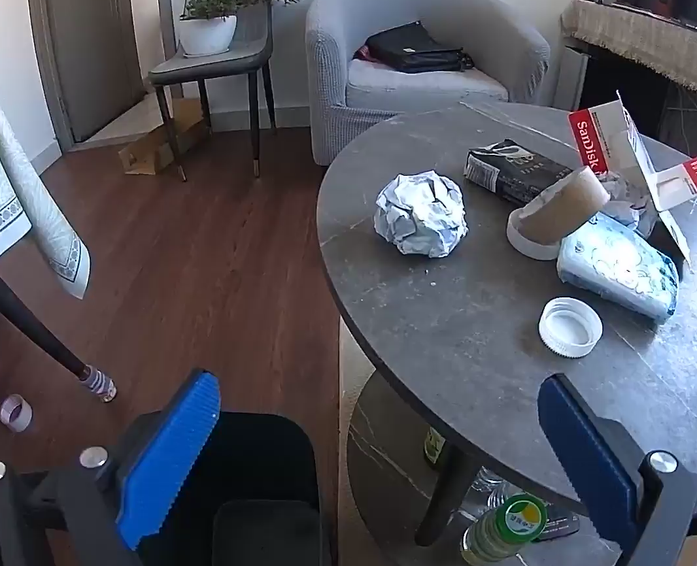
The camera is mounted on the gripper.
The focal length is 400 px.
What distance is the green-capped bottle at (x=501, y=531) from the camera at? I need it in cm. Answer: 29.4cm.
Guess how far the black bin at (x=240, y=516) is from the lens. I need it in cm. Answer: 56.3cm.
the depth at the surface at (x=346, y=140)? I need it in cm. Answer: 112.3cm.
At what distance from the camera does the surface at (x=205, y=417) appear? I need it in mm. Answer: 103mm.
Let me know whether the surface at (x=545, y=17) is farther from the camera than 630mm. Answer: Yes.
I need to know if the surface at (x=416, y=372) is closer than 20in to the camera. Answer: Yes.
